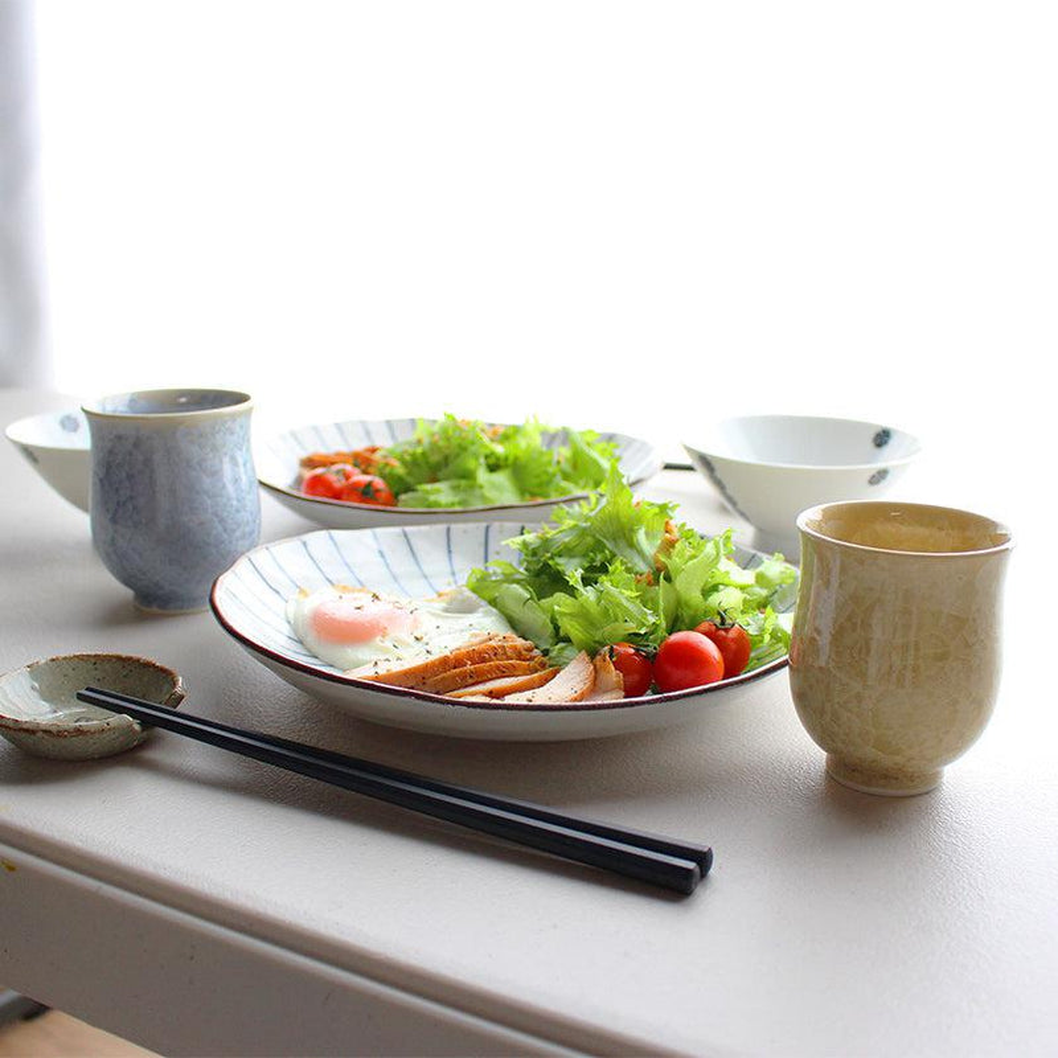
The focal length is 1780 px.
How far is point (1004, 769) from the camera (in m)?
0.61
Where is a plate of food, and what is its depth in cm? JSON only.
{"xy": [516, 622], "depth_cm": 68.0}
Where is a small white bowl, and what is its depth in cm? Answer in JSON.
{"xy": [798, 468], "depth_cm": 79.0}
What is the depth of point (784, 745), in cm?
62.2
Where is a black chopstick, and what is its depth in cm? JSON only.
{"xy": [442, 799], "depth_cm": 56.1}
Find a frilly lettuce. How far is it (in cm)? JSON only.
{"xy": [631, 581], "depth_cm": 66.4}
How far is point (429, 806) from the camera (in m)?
0.56
